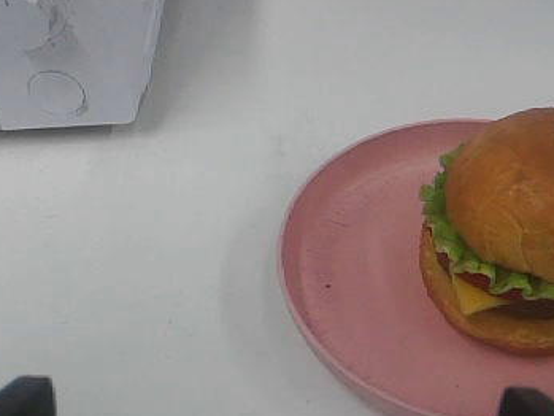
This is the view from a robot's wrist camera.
Looking at the picture, what's the actual width of the round button at pixel (x=56, y=92)? (Unit: cm) Just the number.
3.4

What distance separates the pink plate at pixel (x=364, y=312) from the camera? (Unit: cm) Just the number.
42.2

How distant is the round button at pixel (x=56, y=92) from the pink plate at pixel (x=364, y=312)? (Unit: cm) Just the number.
24.7

